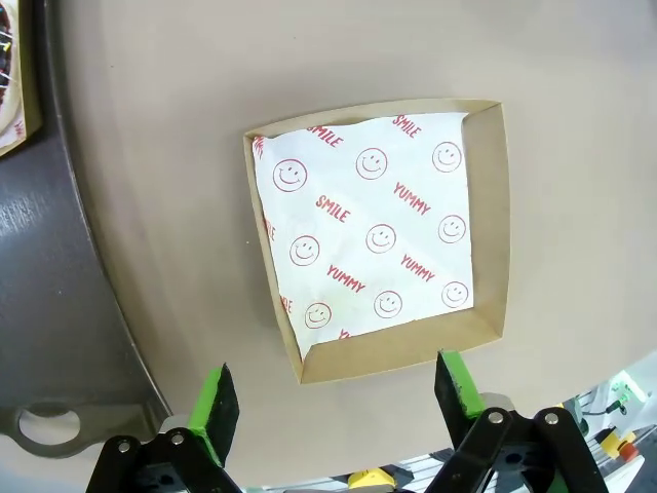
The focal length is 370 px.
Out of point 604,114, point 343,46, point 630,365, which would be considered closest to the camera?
point 343,46

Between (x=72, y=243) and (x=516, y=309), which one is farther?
(x=516, y=309)

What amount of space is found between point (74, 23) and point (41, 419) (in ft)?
1.024

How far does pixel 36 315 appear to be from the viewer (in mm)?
205

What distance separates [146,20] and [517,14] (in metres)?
0.219

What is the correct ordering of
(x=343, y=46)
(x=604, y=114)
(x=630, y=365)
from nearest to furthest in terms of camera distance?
(x=343, y=46)
(x=604, y=114)
(x=630, y=365)

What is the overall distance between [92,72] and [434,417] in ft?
1.102

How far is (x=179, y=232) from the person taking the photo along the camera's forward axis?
0.200 m

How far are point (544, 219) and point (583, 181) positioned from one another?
44 millimetres

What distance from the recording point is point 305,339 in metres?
0.225

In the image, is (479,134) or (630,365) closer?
(479,134)

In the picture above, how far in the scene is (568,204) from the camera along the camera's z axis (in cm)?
22.0

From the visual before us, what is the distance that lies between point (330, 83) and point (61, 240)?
0.613 ft

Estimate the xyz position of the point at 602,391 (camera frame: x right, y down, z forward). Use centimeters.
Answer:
(49.3, 25.2, 50.4)

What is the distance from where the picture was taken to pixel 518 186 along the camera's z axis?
0.212 metres

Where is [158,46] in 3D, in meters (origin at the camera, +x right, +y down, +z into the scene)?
(-0.091, -0.110, 0.165)

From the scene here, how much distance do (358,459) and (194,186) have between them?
0.803 ft

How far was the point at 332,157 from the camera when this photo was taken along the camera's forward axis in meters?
0.192

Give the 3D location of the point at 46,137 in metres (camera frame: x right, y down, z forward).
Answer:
(-0.167, -0.068, 0.169)

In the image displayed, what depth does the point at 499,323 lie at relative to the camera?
0.706 ft

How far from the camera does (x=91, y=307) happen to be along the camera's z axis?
0.208 meters

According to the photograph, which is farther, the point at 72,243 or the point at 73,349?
the point at 73,349

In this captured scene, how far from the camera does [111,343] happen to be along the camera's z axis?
218 mm
